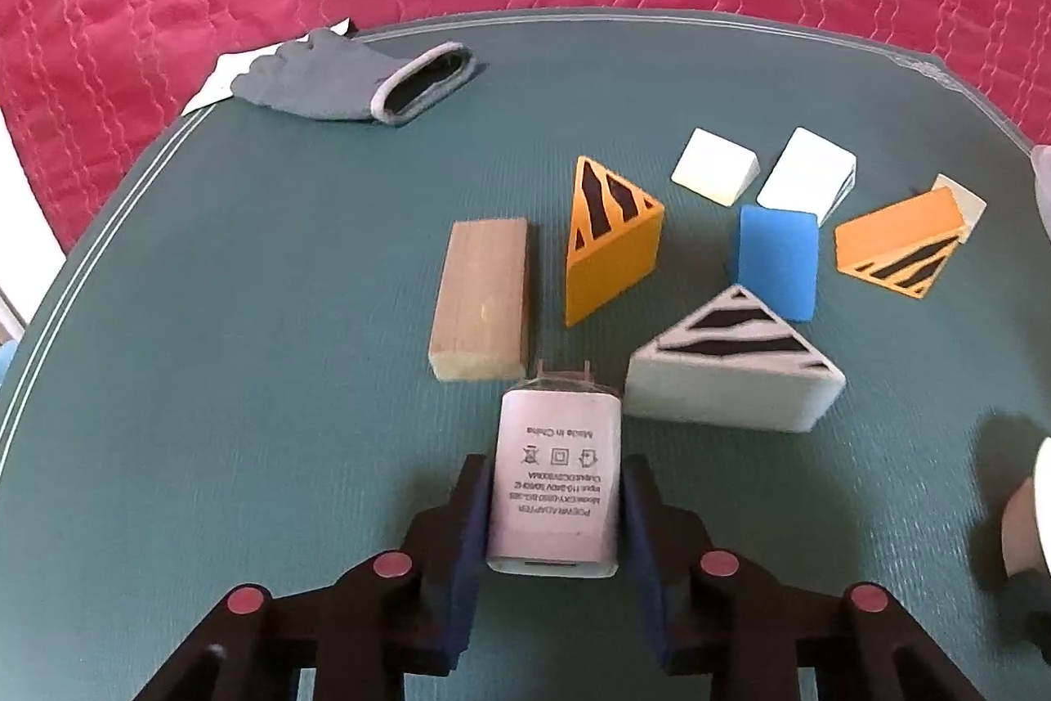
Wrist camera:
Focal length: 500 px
**If some code reports x(the white charger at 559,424) > x(the grey fabric glove) for this photo, which way across the image, left or right, does its x-axis run?**
right

**Numbering them 1 and 2 from the right in this photo, which gets number 1, the white charger or the grey fabric glove?**
the white charger

**If the brown wooden block at 482,328 and the grey fabric glove swapped places, would the brown wooden block at 482,328 end up farther from the camera than it is now?**
yes

**Would the brown wooden block at 482,328 need a longer hook than the grey fabric glove to pull it in to the camera?**
no

